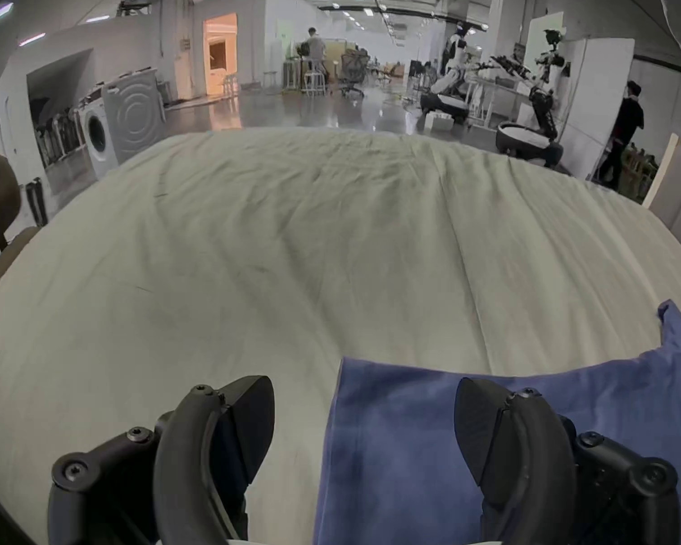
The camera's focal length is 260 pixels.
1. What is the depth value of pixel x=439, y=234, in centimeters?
Its depth is about 30.0 cm.
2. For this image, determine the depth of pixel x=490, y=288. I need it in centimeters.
It's 23.6 cm away.
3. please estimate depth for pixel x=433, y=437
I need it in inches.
That's 5.6 in.
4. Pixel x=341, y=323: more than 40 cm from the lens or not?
nope
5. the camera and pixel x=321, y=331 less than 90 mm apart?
nope
